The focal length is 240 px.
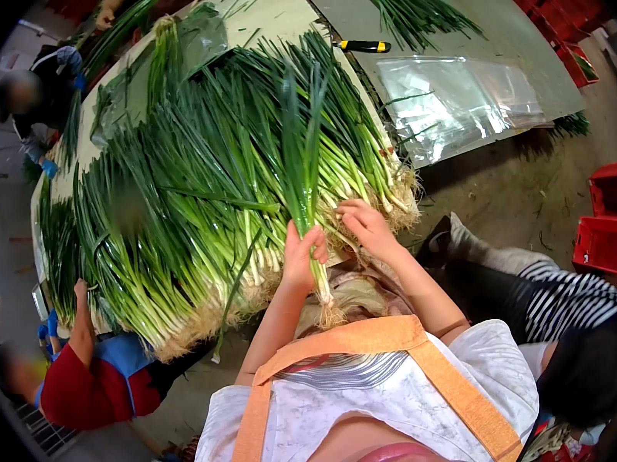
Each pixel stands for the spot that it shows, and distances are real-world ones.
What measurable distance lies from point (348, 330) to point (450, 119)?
580 millimetres

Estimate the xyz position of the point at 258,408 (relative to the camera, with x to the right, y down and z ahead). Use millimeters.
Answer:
(-62, 211, 222)

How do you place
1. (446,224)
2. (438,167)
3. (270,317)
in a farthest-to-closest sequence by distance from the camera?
(438,167)
(446,224)
(270,317)

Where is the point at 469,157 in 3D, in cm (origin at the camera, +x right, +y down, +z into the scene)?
(97.3, -45.0, 115.7)

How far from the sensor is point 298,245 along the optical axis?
0.38 m

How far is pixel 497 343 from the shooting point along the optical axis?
0.21 m

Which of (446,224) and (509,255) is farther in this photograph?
(446,224)

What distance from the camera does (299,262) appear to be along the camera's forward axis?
375mm

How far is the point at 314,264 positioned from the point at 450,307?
261mm

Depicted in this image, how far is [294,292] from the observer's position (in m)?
0.38

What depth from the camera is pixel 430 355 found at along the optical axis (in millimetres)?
220

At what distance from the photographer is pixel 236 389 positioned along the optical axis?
0.29m

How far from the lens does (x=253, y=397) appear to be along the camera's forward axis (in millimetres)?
242

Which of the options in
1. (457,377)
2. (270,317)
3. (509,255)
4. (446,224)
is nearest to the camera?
(457,377)

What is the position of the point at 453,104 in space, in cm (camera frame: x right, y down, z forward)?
(39.5, -35.0, 49.6)

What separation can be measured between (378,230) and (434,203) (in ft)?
3.57

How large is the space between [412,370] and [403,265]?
0.663 feet

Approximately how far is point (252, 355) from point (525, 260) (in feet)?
2.20

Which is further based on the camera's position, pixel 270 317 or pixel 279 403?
pixel 270 317

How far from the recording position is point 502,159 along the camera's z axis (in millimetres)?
1174

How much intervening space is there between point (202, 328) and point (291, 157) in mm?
528

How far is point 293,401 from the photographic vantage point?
22.6cm
